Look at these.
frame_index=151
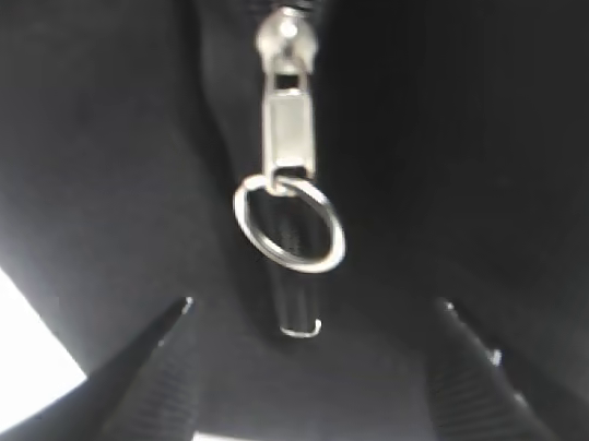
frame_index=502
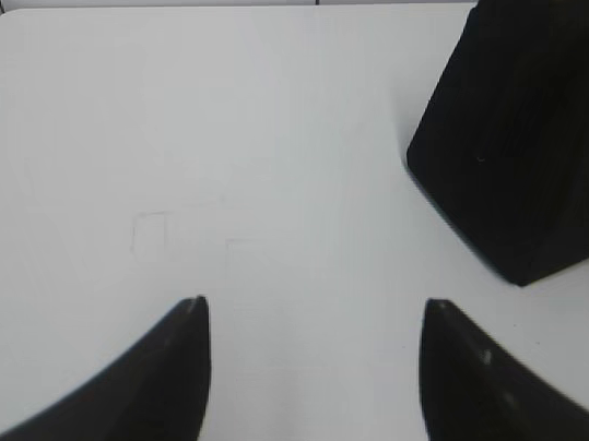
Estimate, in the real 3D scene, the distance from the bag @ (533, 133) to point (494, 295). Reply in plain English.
They're about 120 mm apart.
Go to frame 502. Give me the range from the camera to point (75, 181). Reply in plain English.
Roughly 455 mm from the viewpoint.
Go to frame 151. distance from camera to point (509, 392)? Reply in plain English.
81 mm, roughly.
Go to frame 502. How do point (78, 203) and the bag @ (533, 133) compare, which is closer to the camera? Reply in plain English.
Closer: the bag @ (533, 133)
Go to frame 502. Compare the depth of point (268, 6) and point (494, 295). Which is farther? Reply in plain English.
I think point (268, 6).
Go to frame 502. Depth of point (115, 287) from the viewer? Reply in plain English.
The camera is 388 mm from point (115, 287).
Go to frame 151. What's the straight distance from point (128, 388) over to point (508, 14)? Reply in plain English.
Approximately 102 mm.
